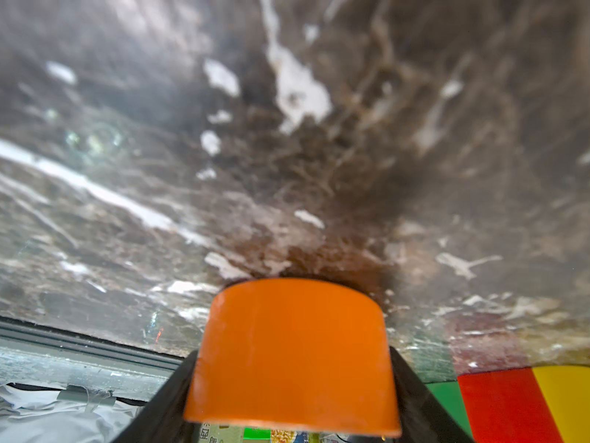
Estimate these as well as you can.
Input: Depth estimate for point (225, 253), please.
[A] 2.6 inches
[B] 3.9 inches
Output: [A]
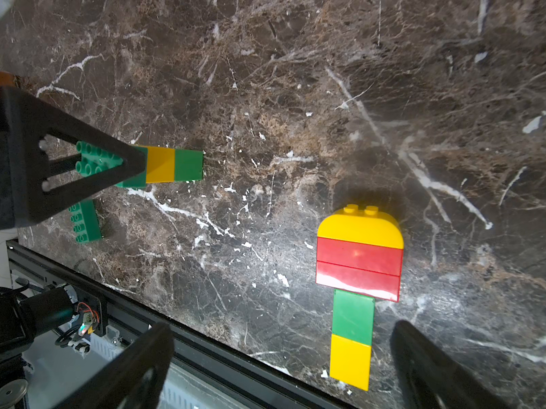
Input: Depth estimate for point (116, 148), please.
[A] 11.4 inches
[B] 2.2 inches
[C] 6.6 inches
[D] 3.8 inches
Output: [C]
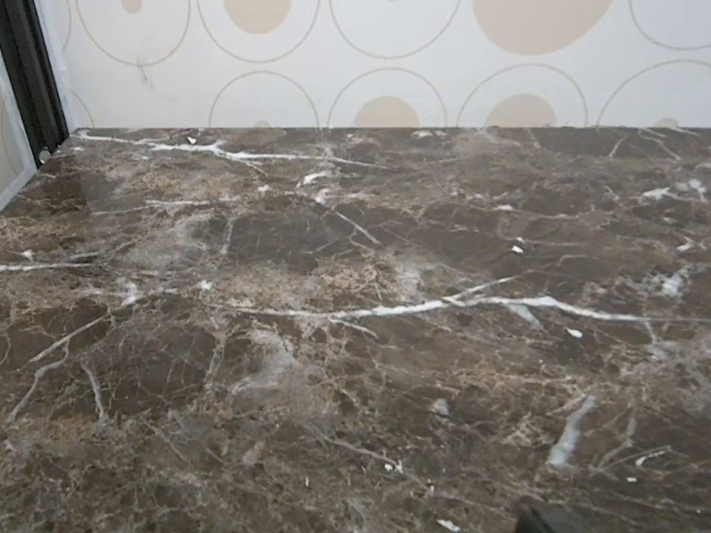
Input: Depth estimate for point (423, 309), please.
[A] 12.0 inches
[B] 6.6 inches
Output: [A]
